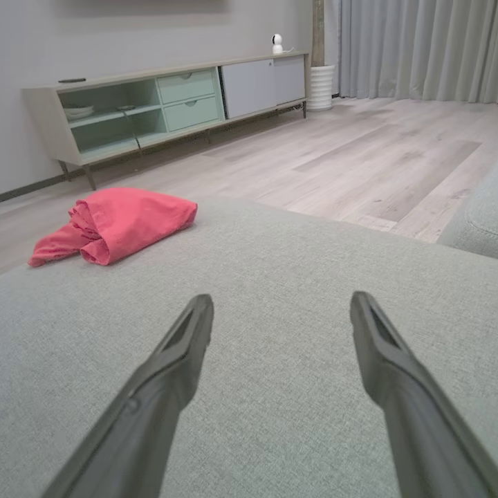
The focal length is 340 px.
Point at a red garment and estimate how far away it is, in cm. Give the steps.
Position in the image: (124, 218)
Edge pixels: (28, 262), (171, 196)
Size in pixels = √((171 − 28)² + (262 − 196)²) = 157 px
Physical size ≈ 19.8 cm
Depth = focal length × physical size ÷ size in pixels = 340 × 19.8 ÷ 157 = 42.9 cm
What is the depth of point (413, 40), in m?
3.132
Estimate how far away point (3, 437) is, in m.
0.234
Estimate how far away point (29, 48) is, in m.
1.659
